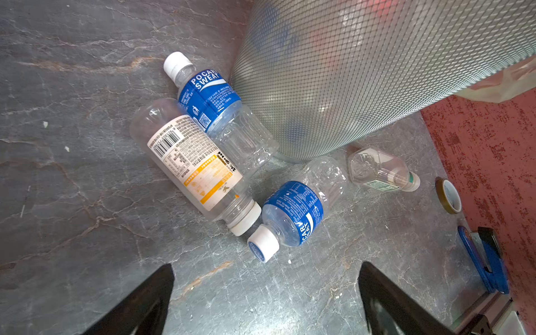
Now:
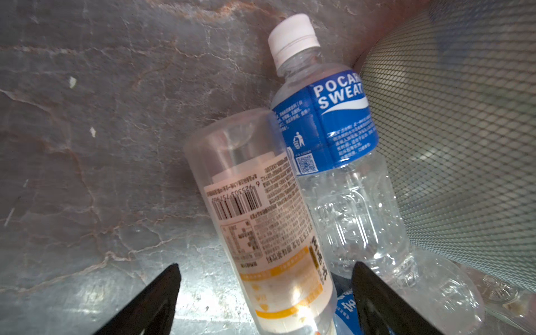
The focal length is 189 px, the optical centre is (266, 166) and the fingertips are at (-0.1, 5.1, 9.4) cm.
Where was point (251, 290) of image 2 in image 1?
[192, 188]
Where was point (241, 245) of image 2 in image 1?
[177, 163]
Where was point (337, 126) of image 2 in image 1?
[210, 94]
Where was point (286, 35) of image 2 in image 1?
[171, 64]
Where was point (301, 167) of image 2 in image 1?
[203, 124]
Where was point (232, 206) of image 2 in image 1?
[164, 144]
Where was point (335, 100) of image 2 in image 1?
[203, 83]
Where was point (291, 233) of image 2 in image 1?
[202, 149]
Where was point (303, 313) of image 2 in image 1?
[223, 186]
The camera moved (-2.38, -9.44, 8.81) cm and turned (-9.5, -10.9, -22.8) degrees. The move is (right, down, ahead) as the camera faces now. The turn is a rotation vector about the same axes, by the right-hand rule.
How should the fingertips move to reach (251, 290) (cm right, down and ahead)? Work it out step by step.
Match in image 1: (192, 188)
Lens distortion: small
With the camera's turn undone = (192, 188) rotated by (9.5, 10.9, 22.8) degrees = (233, 135)
Shift in y = 135 - 290 = -155 px
Pixels from centre = 135 - 166 = -31 px
Depth = (focal length × move down - pixels from centre × move ahead) / shift = (189 × (-9.44) - (-31) × 8.81) / (-155) = (-1784.16 - (-273.11)) / (-155) = -1511.05 / (-155) = 9.7 cm
Right of the camera ≈ -0.7 cm
Down from the camera ≈ 6.0 cm
Offset = (right, down, depth) - fingertips = (-0.7, 6.0, 9.7) - (-0.1, 5.1, 9.4) = (-0.6, 0.9, 0.3) cm
Between the fingers? yes
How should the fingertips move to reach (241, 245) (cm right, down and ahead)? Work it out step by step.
Match in image 1: (177, 163)
Lens distortion: small
With the camera's turn undone = (177, 163) rotated by (9.5, 10.9, 22.8) degrees = (229, 107)
Shift in y = 107 - 245 = -138 px
Pixels from centre = 107 - 166 = -59 px
Depth = (focal length × move down - pixels from centre × move ahead) / shift = (189 × (-9.44) - (-59) × 8.81) / (-138) = (-1784.16 - (-519.79)) / (-138) = -1264.37 / (-138) = 9.2 cm
Right of the camera ≈ -1.2 cm
Down from the camera ≈ 3.6 cm
Offset = (right, down, depth) - fingertips = (-1.2, 3.6, 9.2) - (-0.1, 5.1, 9.4) = (-1.1, -1.5, -0.2) cm
Between the fingers? maybe
